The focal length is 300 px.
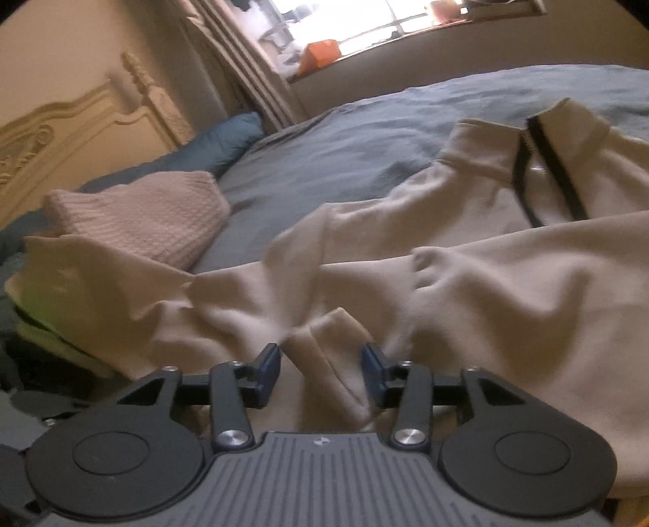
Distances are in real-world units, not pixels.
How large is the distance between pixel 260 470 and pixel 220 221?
49.0 cm

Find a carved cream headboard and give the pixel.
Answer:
(81, 122)

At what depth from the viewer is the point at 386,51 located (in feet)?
3.717

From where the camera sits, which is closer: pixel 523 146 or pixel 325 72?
pixel 523 146

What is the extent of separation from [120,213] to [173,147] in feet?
3.780

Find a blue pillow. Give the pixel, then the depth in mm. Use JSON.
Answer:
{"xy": [227, 138], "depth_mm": 951}

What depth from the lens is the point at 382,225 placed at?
0.834ft

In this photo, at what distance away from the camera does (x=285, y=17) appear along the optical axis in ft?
5.354

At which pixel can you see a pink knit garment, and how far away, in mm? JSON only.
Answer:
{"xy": [154, 211], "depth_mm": 411}

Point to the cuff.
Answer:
[325,357]

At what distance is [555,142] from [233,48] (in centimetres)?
162.8

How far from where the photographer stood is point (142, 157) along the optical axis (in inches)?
45.63

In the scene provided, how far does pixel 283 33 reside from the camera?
1714 mm

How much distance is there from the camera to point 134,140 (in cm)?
111.3

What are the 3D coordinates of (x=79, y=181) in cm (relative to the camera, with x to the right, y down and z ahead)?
(-103.5, -40.2, 93.4)

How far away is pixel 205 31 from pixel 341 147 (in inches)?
53.45

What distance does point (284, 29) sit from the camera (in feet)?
5.555

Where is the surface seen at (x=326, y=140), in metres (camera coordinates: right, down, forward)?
(0.010, -0.286, 0.595)

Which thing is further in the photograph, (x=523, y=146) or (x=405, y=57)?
(x=405, y=57)

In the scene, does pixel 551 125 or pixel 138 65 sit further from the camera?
pixel 138 65

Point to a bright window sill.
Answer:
(365, 41)

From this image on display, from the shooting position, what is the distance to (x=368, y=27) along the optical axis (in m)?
1.552
